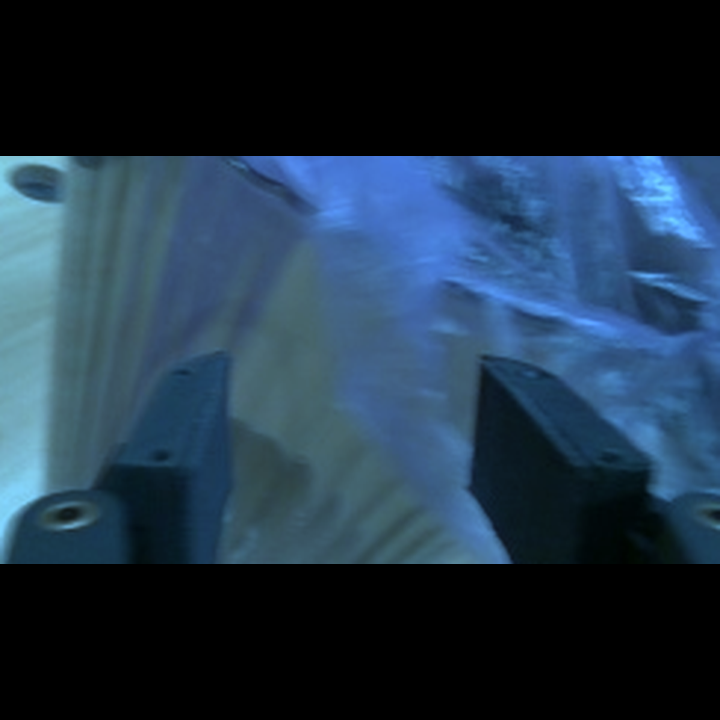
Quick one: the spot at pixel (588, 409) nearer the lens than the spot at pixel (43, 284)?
Yes
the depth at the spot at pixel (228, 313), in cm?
16.3 centimeters
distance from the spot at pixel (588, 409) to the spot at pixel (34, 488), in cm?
30.1 centimeters
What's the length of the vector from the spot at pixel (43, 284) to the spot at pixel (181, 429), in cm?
37.9 centimeters
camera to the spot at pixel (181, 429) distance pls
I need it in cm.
8.2 centimeters
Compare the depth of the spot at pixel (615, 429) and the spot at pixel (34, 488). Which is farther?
The spot at pixel (34, 488)
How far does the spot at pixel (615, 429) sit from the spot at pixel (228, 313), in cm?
10.4 centimeters
